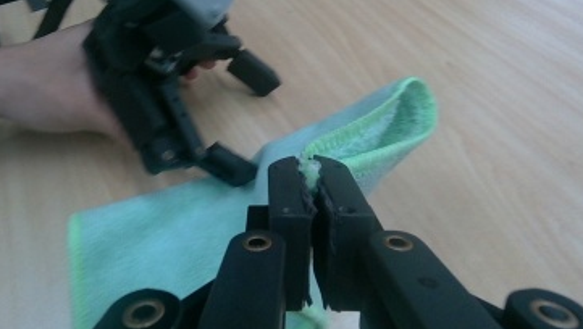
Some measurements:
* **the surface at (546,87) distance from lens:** 306 millimeters
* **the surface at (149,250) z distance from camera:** 218 millimeters
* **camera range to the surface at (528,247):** 225 millimeters
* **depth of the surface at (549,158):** 264 millimeters
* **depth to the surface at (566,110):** 292 millimeters
